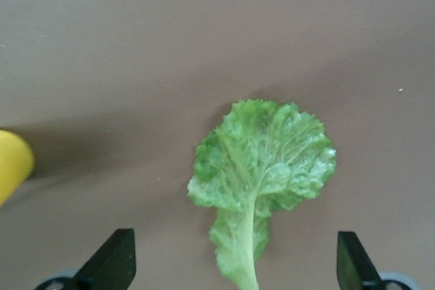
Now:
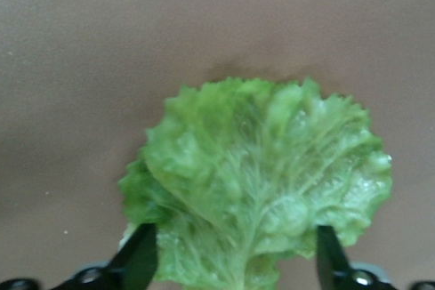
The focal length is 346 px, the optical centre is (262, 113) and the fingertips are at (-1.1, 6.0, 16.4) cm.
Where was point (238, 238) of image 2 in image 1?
[253, 182]
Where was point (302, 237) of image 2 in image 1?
[286, 187]
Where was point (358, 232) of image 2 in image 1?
[316, 191]
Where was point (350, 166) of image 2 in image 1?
[314, 154]
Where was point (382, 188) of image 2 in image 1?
[330, 167]
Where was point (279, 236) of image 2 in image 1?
[274, 183]
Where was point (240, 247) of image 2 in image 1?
[253, 188]
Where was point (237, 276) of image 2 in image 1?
[250, 205]
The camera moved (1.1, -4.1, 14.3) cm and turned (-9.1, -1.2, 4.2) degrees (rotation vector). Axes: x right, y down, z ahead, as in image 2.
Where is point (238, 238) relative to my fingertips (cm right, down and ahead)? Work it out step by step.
Match in image 1: (253, 182)
Lens distortion: small
Corrected for the turn = (253, 182) rotated by (9.1, 1.2, -4.2) degrees = (263, 126)
Shift in y = 126 − 238 = -112 px
Pixels from centre = 126 − 113 = 13 px
Depth = (focal length × move down − pixels from centre × move ahead) ÷ shift = (346 × (-4.1) − 13 × 14.3) ÷ (-112) = (-1418.6 − 185.9) ÷ (-112) = -1604.5 ÷ (-112) = 14.3 cm
Right of the camera = (x − centre x) × depth ÷ focal length = (238 − 262) × 14.3 ÷ 346 = -1.0 cm
Down from the camera = (y − centre y) × depth ÷ focal length = (238 − 113) × 14.3 ÷ 346 = 5.2 cm
From the fingertips = (right, down, depth) − fingertips = (-1.0, 5.2, 14.3) − (-1.1, 6.0, 16.4) = (0.1, -0.8, -2.1) cm
Is that point where the fingertips would close? yes
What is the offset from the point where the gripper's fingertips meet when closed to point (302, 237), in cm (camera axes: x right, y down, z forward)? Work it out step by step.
Match in image 1: (286, 187)
Lens distortion: small
Corrected for the turn = (286, 187) rotated by (9.1, 1.2, -4.2) degrees = (296, 129)
Shift in y = 129 − 237 = -108 px
Pixels from centre = 129 − 113 = 16 px
Depth = (focal length × move down − pixels from centre × move ahead) ÷ shift = (346 × (-4.1) − 16 × 14.3) ÷ (-108) = (-1418.6 − 228.8) ÷ (-108) = -1647.4 ÷ (-108) = 15.3 cm
Right of the camera = (x − centre x) × depth ÷ focal length = (302 − 262) × 15.3 ÷ 346 = 1.8 cm
Down from the camera = (y − centre y) × depth ÷ focal length = (237 − 113) × 15.3 ÷ 346 = 5.5 cm
From the fingertips = (right, down, depth) − fingertips = (1.8, 5.5, 15.3) − (-1.1, 6.0, 16.4) = (2.9, -0.5, -1.1) cm
Is that point where the fingertips would close? maybe
